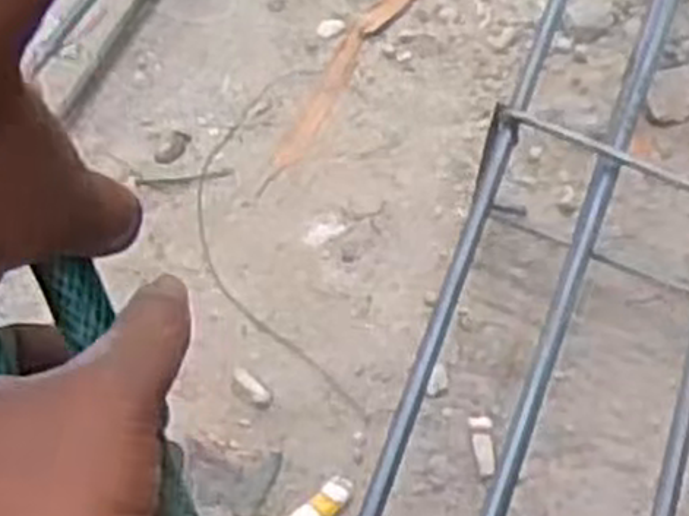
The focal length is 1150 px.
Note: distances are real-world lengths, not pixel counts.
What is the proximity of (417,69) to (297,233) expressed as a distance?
12.8 centimetres

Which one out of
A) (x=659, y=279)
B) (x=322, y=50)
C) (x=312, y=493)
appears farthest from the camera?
(x=322, y=50)

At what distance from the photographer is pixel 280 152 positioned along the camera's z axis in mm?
606

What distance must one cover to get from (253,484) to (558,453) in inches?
5.42

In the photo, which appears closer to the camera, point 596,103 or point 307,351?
point 307,351

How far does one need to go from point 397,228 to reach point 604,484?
160mm

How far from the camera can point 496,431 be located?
1.731 ft

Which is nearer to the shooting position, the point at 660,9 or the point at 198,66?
the point at 660,9

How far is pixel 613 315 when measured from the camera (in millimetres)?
563

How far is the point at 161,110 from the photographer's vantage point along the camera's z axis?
614 millimetres

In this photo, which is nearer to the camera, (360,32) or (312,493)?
(312,493)

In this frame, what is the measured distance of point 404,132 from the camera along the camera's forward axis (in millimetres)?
617

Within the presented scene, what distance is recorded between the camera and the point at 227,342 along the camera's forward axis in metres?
0.549

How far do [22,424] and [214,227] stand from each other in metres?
0.287

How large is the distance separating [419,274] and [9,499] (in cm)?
31.2

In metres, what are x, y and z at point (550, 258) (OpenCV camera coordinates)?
(0.102, 0.000, 0.572)

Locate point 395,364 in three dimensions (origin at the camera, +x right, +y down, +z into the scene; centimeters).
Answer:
(2.4, 5.0, 54.4)

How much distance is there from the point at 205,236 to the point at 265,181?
44mm

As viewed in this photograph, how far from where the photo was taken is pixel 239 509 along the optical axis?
0.506 meters

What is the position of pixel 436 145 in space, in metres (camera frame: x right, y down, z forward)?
(0.049, -0.060, 0.612)

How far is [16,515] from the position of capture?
0.939 ft

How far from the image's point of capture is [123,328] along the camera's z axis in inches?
13.07

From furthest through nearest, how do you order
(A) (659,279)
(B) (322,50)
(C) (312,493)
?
(B) (322,50)
(A) (659,279)
(C) (312,493)
